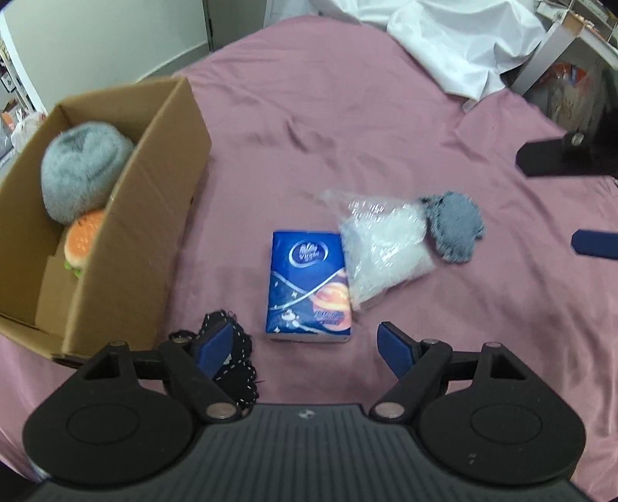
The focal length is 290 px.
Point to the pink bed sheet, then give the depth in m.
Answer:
(348, 128), 0.265 m

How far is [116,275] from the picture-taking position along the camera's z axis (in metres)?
0.123

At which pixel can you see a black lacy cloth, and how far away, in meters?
(232,371), 0.161 meters

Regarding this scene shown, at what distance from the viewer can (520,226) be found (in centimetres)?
21.9

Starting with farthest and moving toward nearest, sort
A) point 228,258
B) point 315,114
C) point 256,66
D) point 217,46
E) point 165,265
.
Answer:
point 217,46 > point 256,66 > point 315,114 > point 228,258 > point 165,265

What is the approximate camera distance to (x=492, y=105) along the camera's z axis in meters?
0.304

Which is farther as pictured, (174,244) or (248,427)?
(174,244)

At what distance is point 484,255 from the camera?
20.5 cm

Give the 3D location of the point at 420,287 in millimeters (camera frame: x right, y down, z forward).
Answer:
(81, 21, 193)

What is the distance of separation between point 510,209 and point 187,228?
297 mm

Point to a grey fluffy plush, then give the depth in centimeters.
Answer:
[85,170], 16.1 centimeters

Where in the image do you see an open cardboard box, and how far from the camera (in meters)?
[155,216], 0.158 meters

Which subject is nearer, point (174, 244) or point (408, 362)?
point (408, 362)

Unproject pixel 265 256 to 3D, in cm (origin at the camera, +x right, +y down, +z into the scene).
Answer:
(-2.9, -0.1, 20.5)

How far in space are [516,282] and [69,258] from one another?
361 millimetres

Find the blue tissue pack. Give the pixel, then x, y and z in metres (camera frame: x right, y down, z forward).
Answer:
(309, 284), at (0.002, 0.016, 0.175)

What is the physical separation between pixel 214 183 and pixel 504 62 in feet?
2.058

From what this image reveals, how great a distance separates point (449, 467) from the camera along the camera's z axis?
3.9cm

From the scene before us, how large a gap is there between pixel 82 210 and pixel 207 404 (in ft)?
0.677

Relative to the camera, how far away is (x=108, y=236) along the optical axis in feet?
0.377

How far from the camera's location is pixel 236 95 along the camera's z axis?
28.2 centimetres

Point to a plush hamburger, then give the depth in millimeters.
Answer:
(81,241), 173 millimeters

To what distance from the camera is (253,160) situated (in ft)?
0.801
